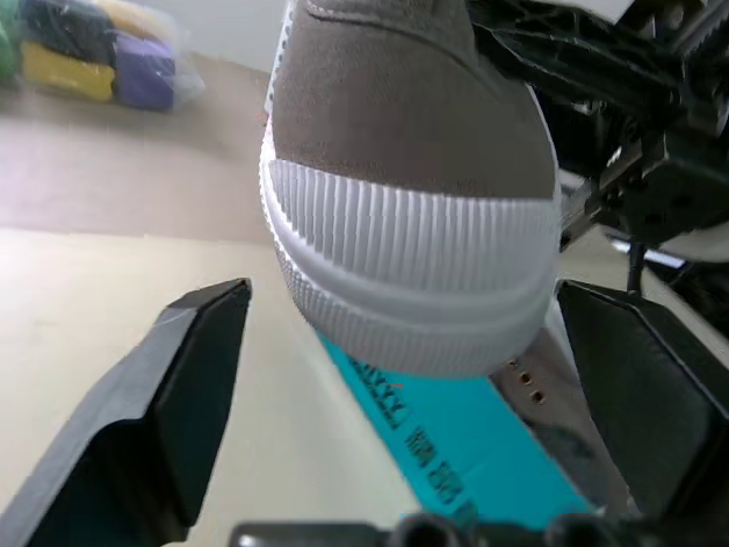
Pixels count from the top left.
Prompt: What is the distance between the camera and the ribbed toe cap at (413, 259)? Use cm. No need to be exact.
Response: 8 cm

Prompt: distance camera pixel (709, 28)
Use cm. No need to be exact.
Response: 11 cm

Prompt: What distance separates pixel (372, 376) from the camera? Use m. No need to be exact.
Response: 0.23 m

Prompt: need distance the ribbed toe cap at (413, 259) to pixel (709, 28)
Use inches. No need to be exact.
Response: 4 in

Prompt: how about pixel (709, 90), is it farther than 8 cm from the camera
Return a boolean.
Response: True

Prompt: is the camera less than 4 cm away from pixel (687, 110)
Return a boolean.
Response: False

